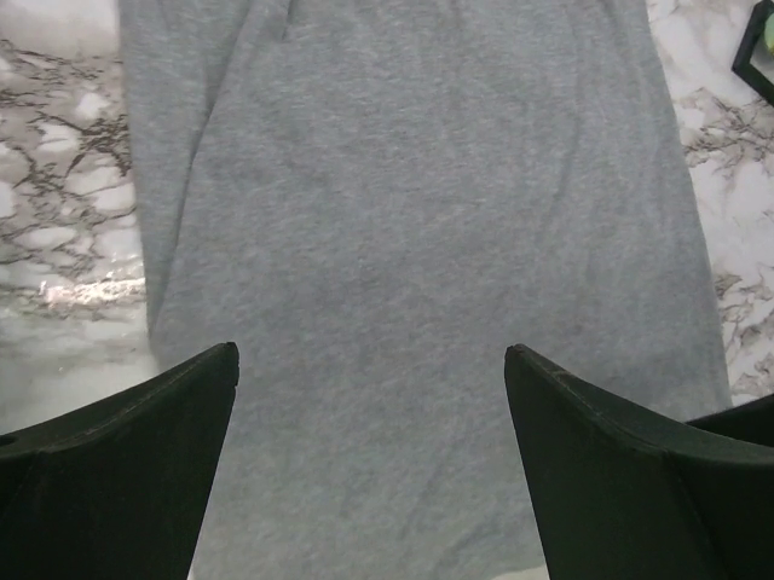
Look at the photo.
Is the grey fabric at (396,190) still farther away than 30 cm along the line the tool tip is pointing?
no
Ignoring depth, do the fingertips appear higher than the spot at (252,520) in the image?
yes
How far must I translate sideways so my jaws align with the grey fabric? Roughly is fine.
right by 1 cm
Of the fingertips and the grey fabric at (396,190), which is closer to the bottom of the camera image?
the fingertips
